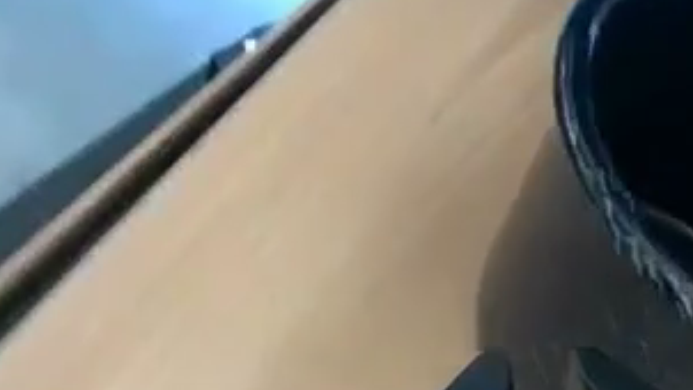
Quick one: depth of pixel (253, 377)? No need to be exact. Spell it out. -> one hundred eighty-two millimetres
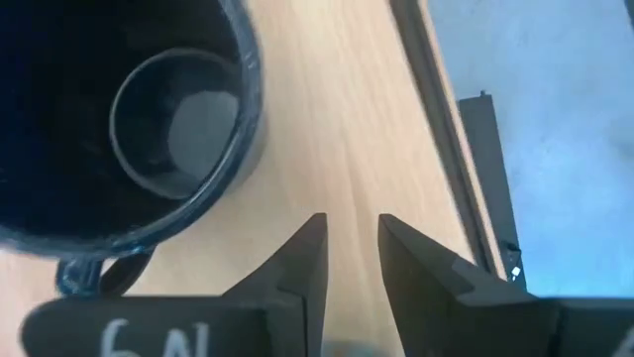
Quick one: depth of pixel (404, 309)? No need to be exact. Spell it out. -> eighty millimetres
